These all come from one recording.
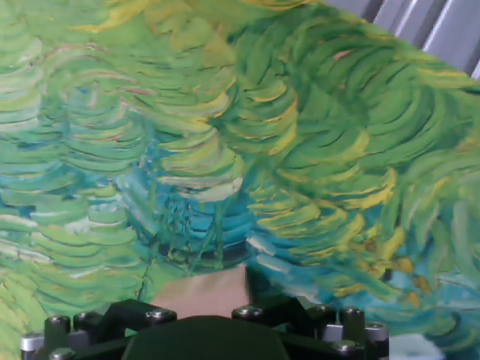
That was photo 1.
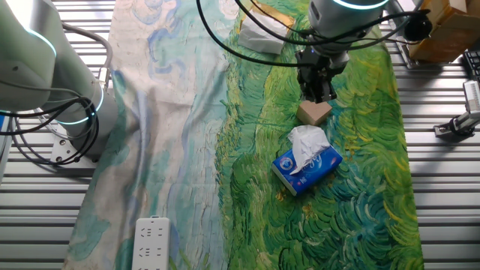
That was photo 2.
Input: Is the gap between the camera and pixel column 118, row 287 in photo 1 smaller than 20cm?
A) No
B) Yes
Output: A
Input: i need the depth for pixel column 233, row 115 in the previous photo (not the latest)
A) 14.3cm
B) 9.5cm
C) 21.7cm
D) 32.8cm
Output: D
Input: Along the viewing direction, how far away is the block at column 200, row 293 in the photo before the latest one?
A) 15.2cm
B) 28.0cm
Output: B
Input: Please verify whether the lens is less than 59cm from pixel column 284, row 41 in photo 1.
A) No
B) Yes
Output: B
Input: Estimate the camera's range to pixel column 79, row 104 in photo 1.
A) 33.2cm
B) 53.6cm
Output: A
